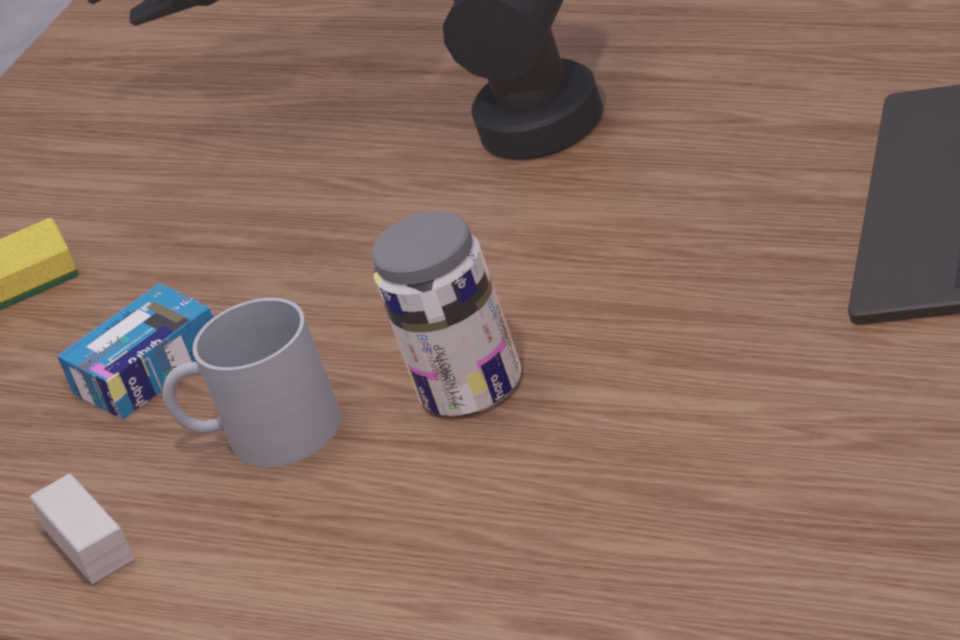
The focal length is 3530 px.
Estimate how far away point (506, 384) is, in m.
2.702
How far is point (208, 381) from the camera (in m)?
2.700
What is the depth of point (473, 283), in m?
2.650
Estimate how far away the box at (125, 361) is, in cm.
287.4
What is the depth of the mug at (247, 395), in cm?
276.7
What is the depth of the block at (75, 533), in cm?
278.7
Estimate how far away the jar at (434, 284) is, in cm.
269.4
